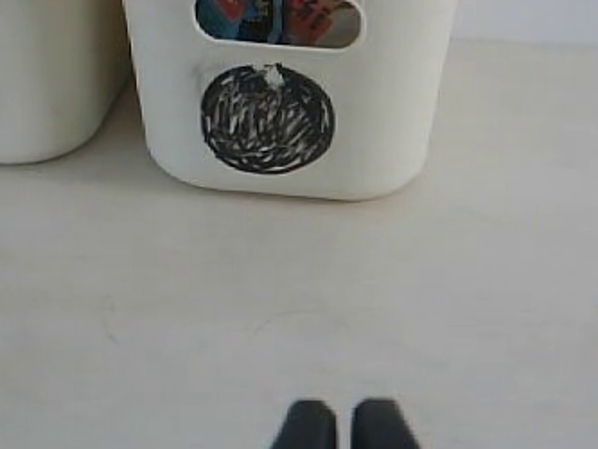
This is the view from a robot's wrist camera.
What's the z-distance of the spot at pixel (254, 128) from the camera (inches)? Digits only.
17.6
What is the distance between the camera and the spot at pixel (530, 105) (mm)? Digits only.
576
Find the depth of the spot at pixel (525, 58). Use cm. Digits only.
63.1
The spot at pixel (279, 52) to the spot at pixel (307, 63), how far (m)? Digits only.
0.014
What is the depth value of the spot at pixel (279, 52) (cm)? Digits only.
41.9
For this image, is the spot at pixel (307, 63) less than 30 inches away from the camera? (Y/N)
Y
